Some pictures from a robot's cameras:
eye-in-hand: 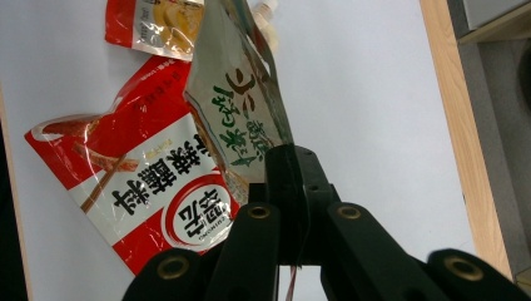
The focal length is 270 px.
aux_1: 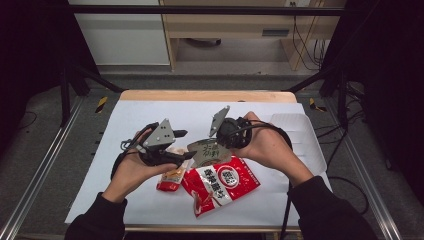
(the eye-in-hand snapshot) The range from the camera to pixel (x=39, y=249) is 22.1 centimetres.
